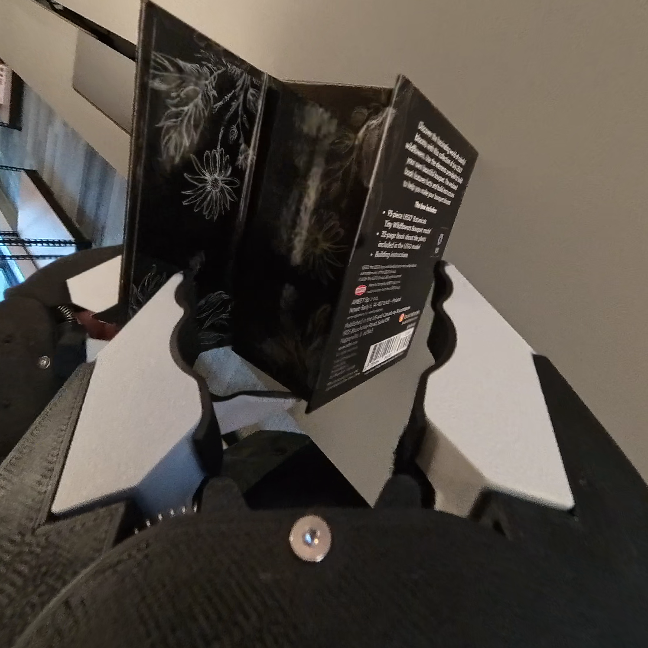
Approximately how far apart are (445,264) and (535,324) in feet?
0.296

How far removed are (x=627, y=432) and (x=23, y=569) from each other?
227 mm

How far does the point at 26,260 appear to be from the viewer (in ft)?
9.026

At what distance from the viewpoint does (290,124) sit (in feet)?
0.400

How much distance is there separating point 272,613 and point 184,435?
0.114 feet

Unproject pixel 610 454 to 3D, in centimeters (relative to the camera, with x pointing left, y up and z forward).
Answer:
(-5.3, -2.4, 6.9)

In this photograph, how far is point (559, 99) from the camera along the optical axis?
0.545 ft

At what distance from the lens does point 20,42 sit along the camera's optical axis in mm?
701

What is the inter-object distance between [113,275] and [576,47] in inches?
9.84

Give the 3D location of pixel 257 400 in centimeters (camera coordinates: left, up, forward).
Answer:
(3.0, -3.2, 15.6)

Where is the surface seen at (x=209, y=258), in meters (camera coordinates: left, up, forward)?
(0.047, 0.028, 0.140)

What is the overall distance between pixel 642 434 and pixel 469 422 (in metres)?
0.160

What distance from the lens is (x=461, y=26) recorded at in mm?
184

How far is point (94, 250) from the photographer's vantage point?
0.173 metres

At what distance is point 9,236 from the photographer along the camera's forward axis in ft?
9.217

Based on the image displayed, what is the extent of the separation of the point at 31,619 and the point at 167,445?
0.027 metres

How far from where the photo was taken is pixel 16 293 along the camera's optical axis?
170 mm

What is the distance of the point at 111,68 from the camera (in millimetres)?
489
